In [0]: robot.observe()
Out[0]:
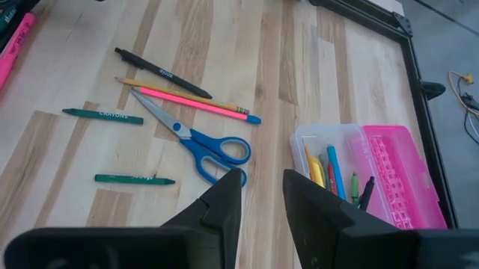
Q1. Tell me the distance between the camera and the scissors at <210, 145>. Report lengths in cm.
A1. 33 cm

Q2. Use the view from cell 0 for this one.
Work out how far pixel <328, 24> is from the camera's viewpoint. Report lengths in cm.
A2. 54 cm

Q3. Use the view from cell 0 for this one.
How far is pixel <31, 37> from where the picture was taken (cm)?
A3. 30 cm

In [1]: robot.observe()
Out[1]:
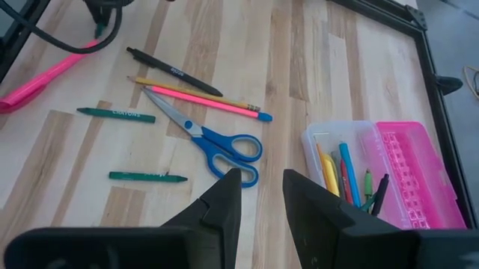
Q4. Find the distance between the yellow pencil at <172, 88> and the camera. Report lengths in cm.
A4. 33 cm

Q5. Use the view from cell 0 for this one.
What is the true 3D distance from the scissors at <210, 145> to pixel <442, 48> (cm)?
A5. 344 cm

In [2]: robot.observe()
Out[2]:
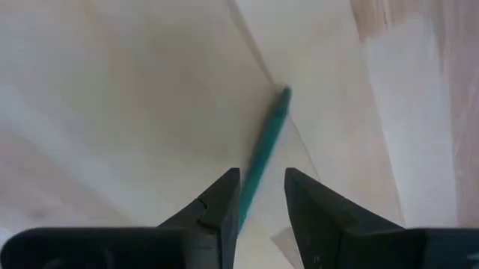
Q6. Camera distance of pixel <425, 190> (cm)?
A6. 17 cm

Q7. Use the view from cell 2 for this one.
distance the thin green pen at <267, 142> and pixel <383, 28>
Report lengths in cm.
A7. 8 cm

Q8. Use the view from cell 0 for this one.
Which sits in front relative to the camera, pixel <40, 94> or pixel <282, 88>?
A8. pixel <40, 94>

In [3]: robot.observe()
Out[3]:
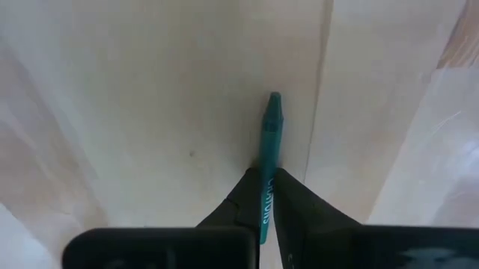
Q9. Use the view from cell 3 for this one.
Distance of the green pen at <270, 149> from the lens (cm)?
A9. 9 cm

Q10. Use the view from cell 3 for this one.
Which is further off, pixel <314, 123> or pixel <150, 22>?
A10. pixel <314, 123>

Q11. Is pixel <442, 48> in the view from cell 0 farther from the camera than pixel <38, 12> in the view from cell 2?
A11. yes

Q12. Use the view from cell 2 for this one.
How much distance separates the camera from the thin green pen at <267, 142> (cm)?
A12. 12 cm

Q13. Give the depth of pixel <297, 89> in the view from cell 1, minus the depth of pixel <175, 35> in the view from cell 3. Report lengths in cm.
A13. 35 cm

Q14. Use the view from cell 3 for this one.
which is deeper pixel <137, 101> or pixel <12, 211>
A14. pixel <12, 211>

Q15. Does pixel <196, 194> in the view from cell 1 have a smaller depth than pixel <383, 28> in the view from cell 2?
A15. no

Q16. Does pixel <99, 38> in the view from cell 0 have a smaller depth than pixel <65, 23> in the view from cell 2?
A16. no

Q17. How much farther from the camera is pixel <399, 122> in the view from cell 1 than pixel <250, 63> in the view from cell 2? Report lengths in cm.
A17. 34 cm

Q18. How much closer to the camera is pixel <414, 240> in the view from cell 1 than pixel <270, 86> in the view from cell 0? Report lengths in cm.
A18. 38 cm

